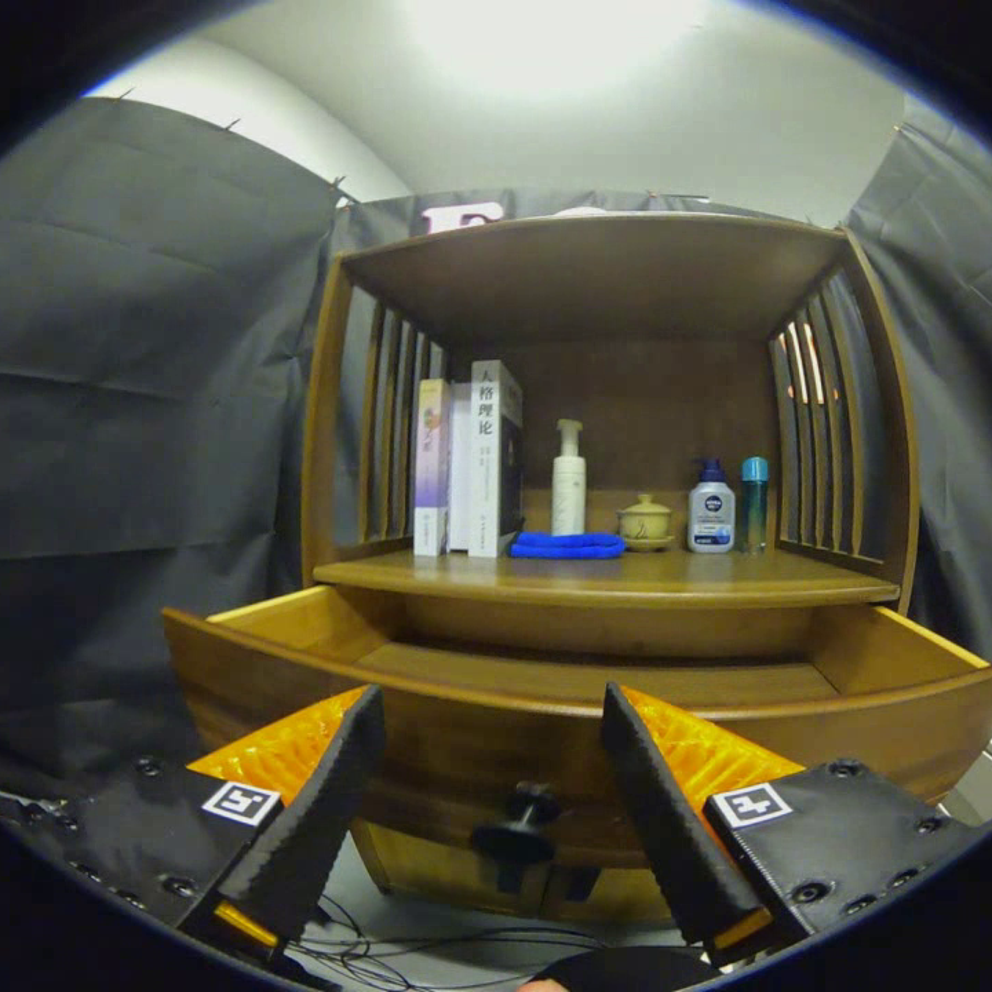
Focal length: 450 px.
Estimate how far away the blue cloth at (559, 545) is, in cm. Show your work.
True size ≈ 12.9 cm
Edges: (513, 544), (623, 547)
Apparent size = √((623 - 513)² + (547 - 544)²) = 110 px
Depth = focal length × true size / apparent size = 450 × 12.9 / 110 = 52.8 cm
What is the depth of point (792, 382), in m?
0.498
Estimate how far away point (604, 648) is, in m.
0.450
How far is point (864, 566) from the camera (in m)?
0.318
